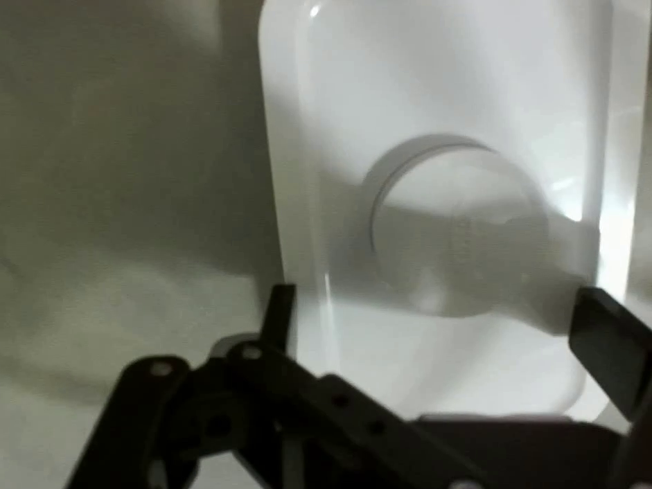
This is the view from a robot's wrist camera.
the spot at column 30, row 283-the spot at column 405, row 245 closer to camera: The spot at column 405, row 245
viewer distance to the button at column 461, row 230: 146 mm
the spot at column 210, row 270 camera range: 195 mm
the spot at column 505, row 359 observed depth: 163 mm
